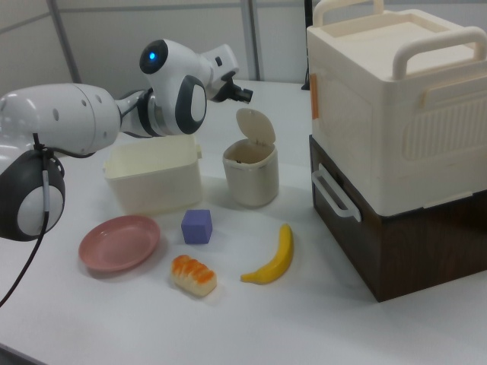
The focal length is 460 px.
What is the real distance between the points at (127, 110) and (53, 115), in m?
0.292
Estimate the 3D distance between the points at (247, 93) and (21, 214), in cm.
63.0
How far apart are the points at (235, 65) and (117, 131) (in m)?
0.335
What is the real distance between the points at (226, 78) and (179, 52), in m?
0.138
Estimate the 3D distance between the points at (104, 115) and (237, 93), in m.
0.431
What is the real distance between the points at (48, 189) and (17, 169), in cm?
4.3
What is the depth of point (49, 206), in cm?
58.2
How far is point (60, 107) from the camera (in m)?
0.637
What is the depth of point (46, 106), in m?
0.623
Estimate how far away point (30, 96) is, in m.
0.618
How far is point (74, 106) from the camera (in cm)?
65.5
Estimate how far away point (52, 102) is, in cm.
63.2
